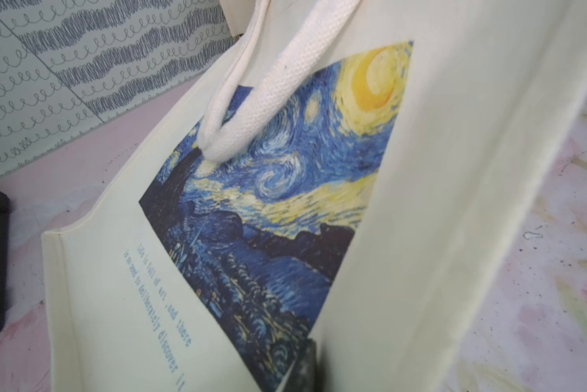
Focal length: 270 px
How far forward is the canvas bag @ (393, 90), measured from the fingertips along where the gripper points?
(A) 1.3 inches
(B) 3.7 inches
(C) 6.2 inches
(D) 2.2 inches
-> D
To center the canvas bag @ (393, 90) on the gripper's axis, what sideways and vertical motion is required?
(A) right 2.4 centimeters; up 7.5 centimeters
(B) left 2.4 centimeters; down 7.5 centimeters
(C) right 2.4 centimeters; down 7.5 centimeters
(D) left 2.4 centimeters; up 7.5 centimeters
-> A
